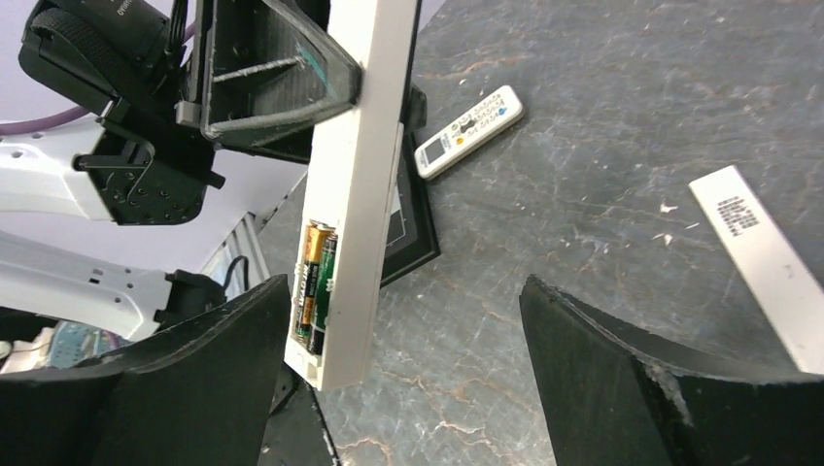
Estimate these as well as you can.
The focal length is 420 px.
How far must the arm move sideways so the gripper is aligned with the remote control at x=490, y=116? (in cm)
Right: 8.5 cm.

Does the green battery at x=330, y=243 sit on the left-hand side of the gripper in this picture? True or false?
True.

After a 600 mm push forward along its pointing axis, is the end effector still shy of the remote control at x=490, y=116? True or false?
False.

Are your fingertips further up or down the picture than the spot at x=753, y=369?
Up.

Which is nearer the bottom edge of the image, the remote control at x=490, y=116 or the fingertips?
The fingertips.

